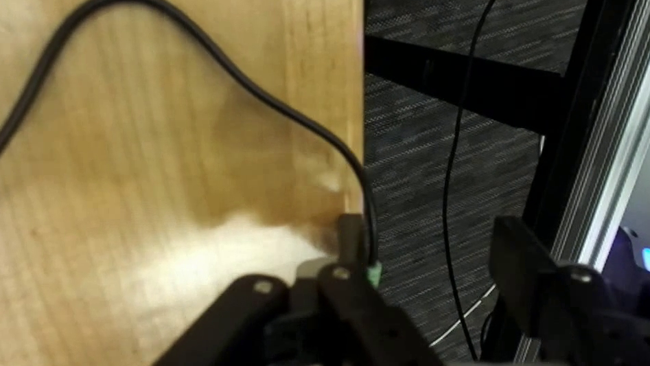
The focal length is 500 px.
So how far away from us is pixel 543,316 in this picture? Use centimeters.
Approximately 12.9 centimeters.
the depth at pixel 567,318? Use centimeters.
I'd say 10.2 centimeters.
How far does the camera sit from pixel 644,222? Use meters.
Roughly 0.363 meters.
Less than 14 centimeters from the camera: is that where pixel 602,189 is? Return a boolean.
false
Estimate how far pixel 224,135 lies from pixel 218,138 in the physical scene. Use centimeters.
About 0.2 centimeters, straight-line.
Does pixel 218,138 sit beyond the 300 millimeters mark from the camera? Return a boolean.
false
